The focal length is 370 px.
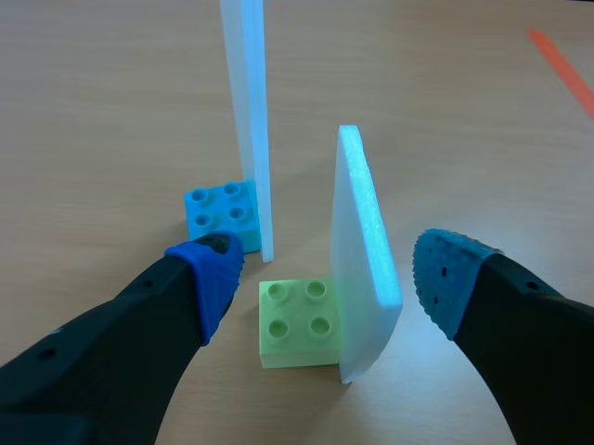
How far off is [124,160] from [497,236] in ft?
0.725

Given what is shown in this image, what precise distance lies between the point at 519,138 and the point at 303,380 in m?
0.222

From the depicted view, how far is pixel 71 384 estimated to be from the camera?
0.208ft

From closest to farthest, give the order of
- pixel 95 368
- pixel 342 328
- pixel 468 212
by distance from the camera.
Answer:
pixel 95 368, pixel 342 328, pixel 468 212

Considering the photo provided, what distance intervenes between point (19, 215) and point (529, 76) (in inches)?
14.92

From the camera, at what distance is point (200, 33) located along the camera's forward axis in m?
0.317

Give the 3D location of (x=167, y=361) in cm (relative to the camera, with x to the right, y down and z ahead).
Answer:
(-3.4, 3.4, 9.4)

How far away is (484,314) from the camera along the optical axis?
0.323 feet

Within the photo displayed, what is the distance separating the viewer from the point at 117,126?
239 mm

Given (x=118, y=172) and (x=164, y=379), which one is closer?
(x=164, y=379)

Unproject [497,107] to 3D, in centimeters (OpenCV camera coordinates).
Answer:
(14.9, -9.3, 27.3)

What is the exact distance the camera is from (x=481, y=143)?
0.247 m

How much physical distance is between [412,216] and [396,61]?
169 mm

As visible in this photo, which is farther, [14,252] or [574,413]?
[14,252]

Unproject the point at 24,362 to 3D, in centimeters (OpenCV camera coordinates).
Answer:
(-4.9, 2.4, 6.4)

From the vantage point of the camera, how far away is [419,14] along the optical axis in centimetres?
36.3

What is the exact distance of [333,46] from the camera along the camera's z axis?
12.40 inches

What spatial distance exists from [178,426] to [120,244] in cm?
9.4

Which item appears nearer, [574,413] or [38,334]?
[574,413]

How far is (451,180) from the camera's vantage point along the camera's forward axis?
0.223 m

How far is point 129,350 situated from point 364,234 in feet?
0.200

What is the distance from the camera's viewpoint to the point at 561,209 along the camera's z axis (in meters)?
0.214

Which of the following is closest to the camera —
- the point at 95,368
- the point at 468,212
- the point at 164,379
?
the point at 95,368
